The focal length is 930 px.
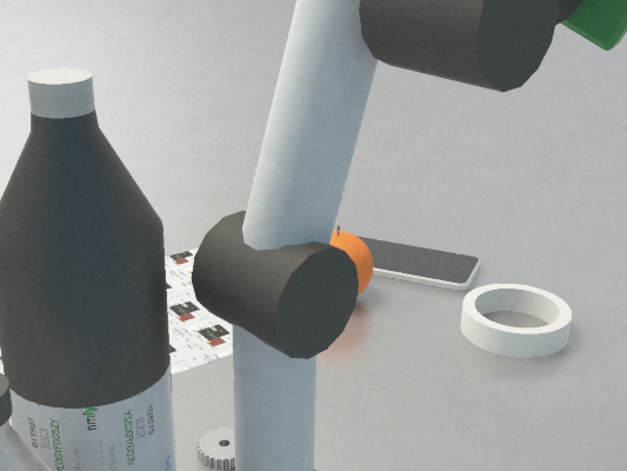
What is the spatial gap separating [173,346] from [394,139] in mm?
649

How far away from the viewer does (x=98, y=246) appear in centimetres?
43.1

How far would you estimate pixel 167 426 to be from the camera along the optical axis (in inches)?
19.75

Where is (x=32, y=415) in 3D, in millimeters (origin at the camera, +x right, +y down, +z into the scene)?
(-143, 91, 465)

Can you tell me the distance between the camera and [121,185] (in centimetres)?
44.6

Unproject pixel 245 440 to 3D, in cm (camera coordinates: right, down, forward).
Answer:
(-4.0, 12.1, 54.2)

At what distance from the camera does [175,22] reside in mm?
2124

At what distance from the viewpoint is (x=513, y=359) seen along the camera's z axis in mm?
808

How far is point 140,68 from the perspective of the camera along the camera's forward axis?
1730mm

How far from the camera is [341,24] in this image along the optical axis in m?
0.47

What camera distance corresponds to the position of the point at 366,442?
694mm

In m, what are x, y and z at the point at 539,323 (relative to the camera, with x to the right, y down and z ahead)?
(0.210, 0.082, 0.869)

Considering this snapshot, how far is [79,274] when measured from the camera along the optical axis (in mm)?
429
